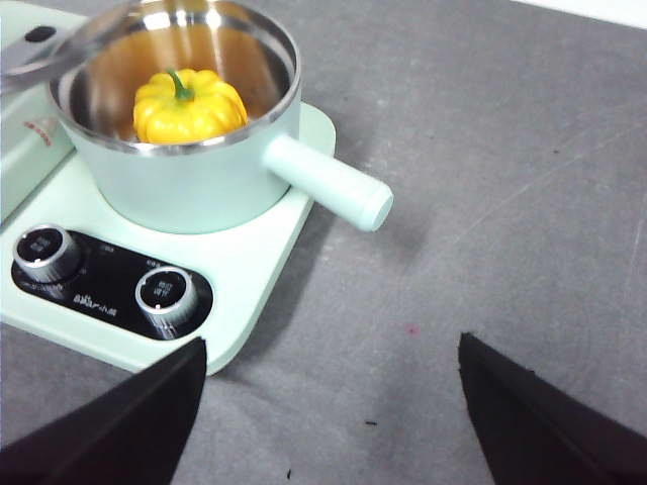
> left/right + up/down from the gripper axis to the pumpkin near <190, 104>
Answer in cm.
10.0 cm to the left and 4.5 cm up
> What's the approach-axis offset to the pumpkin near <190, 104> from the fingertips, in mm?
232 mm
